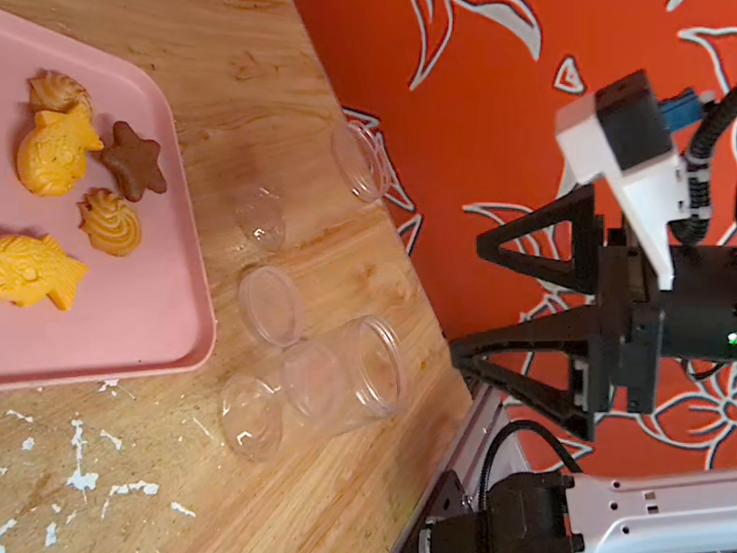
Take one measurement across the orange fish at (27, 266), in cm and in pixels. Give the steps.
Physical size ~ 3.6 cm
Opposite edges: (24, 306), (31, 236)
Size in pixels = sqrt((31 - 24)**2 + (306 - 236)**2) = 70 px
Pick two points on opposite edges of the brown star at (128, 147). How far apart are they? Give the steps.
Physical size ~ 4.9 cm
Opposite edges: (120, 120), (143, 193)
Size in pixels = sqrt((143 - 120)**2 + (193 - 120)**2) = 77 px
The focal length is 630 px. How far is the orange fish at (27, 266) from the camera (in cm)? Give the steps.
Depth = focal length * physical size / size in pixels = 630 * 3.6 / 70 = 32.4 cm
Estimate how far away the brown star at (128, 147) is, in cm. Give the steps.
Depth = focal length * physical size / size in pixels = 630 * 4.9 / 77 = 40.1 cm
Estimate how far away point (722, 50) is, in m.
0.684
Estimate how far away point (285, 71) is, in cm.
68.4
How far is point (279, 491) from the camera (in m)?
0.460
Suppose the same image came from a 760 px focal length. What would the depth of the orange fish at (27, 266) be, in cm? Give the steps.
Depth = focal length * physical size / size in pixels = 760 * 3.6 / 70 = 39.1 cm
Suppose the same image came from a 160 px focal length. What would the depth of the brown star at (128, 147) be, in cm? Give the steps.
Depth = focal length * physical size / size in pixels = 160 * 4.9 / 77 = 10.2 cm
